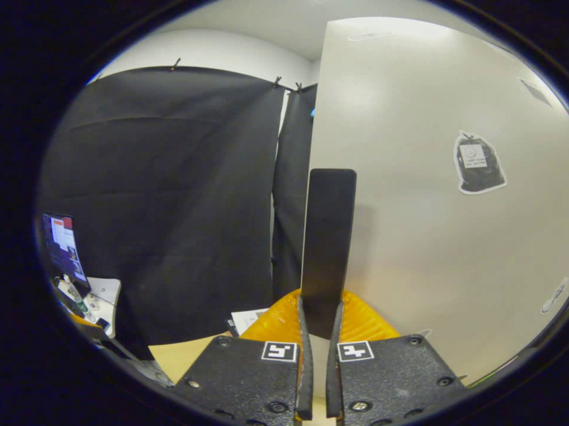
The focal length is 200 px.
Q1. how much further is the point at x=286, y=183 than the pale cabinet door near x=440, y=236 from the cam
A1. The front-to-back separation from the pale cabinet door near x=440, y=236 back to the point at x=286, y=183 is 894 millimetres.

Q2. how much further is the point at x=178, y=141 than the point at x=389, y=105 from the cam
A2. The front-to-back separation from the point at x=389, y=105 back to the point at x=178, y=141 is 766 millimetres.

Q3. how much further is the point at x=245, y=216 than the point at x=385, y=225 from the cam
A3. The front-to-back separation from the point at x=385, y=225 back to the point at x=245, y=216 is 822 millimetres.

Q4. What's the depth of the point at x=389, y=173 in this frame?
A4. The point at x=389, y=173 lies at roughly 122 millimetres from the camera.

Q5. What's the distance to the point at x=424, y=159 from the camera position?
A5. Seen from the camera, the point at x=424, y=159 lies at a depth of 103 millimetres.

